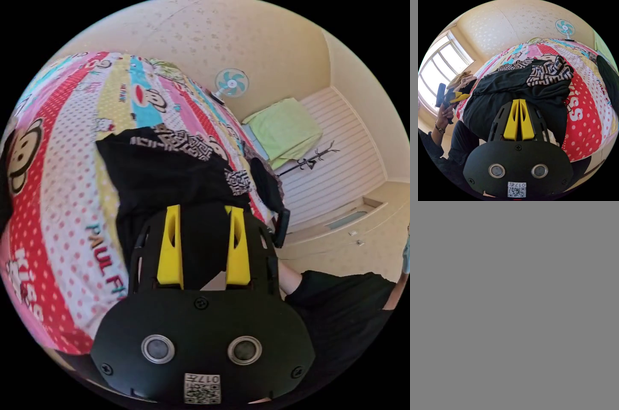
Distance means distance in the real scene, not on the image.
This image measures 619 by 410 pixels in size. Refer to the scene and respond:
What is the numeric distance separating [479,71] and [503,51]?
832 mm

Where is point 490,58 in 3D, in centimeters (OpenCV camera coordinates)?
(-76.3, -121.5, 124.4)

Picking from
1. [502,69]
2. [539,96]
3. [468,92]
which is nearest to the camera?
[539,96]

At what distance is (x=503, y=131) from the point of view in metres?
0.063

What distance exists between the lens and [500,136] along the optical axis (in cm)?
5.8

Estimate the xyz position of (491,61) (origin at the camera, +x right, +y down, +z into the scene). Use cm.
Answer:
(-48.6, -72.1, 82.7)

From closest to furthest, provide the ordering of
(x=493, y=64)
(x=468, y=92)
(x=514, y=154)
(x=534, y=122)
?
(x=514, y=154) < (x=534, y=122) < (x=468, y=92) < (x=493, y=64)

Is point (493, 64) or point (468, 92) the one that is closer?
point (468, 92)

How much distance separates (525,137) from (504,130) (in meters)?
0.025

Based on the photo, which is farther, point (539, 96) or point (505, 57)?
point (505, 57)

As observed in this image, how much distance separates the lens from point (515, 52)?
20.86 inches

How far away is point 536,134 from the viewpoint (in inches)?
2.37

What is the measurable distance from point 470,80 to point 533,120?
0.727 metres

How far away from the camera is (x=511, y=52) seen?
62.5 cm

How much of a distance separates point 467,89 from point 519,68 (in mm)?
530

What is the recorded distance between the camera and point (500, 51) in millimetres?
1122

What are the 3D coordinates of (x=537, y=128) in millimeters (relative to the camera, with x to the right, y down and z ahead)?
(23, 32, 65)

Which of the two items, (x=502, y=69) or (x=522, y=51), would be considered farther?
(x=522, y=51)

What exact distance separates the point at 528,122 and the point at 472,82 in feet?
2.421

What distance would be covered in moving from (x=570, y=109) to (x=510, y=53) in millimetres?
847

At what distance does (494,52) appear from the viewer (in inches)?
46.13

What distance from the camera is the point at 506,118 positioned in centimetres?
7.8

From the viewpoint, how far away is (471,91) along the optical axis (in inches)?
15.70
